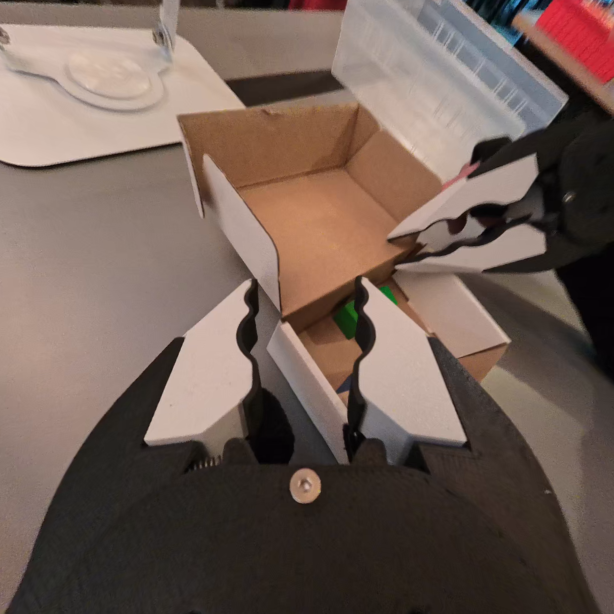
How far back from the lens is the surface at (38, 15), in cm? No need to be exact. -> About 25 cm.
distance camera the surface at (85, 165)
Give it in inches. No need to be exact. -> The depth is 8 in.
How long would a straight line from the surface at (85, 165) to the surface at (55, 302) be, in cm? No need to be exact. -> 12 cm or so.
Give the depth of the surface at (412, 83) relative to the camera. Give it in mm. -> Looks like 325 mm.
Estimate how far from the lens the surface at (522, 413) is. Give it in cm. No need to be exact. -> Somewhere near 25 cm.
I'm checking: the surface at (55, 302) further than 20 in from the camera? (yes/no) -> No.
